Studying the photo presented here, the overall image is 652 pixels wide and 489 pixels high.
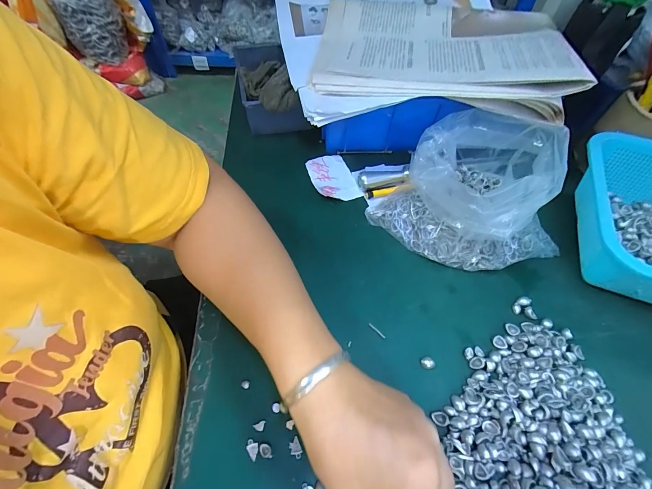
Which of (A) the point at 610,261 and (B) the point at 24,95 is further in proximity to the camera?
(A) the point at 610,261

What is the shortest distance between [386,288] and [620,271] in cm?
20.9

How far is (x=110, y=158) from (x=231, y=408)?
0.20 metres

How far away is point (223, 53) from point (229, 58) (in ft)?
0.31

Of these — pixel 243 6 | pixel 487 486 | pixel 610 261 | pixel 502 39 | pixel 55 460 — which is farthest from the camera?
pixel 243 6

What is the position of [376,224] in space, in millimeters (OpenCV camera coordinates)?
(58, -22, 358)

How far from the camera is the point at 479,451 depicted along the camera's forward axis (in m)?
0.24

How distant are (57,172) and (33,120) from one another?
25mm

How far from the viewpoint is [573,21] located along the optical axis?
37.1cm

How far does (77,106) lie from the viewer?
0.17 m

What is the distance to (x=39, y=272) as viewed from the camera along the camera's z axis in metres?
0.15

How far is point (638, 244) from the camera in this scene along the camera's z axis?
0.34 metres

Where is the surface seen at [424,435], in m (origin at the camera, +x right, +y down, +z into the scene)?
(0.055, 0.107, 0.175)

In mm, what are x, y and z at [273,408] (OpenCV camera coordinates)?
(-42, 131, 251)

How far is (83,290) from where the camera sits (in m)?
0.17

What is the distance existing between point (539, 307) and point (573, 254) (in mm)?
92

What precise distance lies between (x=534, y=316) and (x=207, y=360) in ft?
1.01

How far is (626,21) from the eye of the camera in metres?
0.33

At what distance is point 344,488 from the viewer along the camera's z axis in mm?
169

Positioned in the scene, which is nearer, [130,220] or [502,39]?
[130,220]

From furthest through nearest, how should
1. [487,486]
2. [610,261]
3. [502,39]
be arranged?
[502,39] → [610,261] → [487,486]

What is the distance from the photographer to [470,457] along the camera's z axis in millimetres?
234

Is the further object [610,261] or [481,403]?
[610,261]
